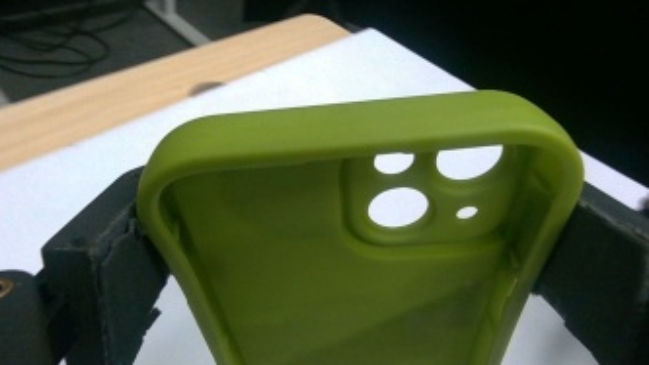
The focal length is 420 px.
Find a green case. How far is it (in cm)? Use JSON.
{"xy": [345, 303], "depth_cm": 9.6}
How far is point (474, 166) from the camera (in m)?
0.393
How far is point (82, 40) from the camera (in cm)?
156.0
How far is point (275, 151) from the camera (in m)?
0.065
